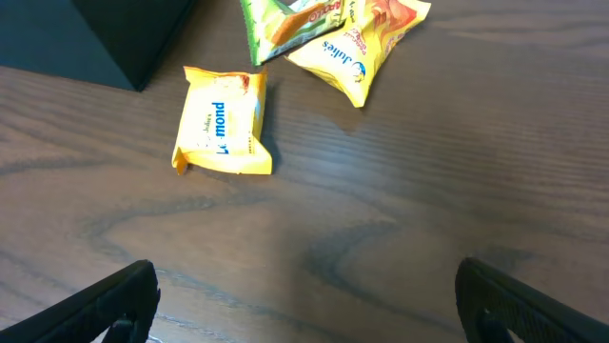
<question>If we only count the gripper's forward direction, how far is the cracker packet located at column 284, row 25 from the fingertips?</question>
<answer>~178 millimeters</answer>
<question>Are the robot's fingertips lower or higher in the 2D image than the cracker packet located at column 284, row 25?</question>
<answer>lower</answer>
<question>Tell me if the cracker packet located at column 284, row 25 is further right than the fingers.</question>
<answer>nope</answer>
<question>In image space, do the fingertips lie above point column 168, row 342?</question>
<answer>yep</answer>
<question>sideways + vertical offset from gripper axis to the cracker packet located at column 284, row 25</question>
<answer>left by 14 millimeters; up by 74 millimeters</answer>
